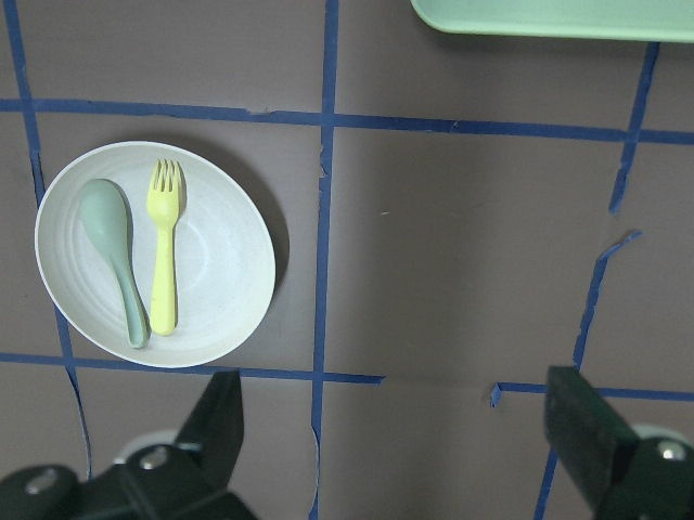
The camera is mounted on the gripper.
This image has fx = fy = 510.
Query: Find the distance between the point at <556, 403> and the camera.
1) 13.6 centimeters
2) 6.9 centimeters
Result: 1
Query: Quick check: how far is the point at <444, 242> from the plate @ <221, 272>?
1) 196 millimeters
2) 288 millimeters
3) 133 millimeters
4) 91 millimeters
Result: 1
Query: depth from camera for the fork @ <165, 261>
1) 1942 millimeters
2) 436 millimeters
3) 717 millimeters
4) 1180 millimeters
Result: 2
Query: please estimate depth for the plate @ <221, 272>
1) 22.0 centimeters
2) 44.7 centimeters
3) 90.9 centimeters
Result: 2
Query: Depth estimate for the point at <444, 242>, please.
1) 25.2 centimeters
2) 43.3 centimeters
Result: 2
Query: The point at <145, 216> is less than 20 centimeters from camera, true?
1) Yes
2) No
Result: 2
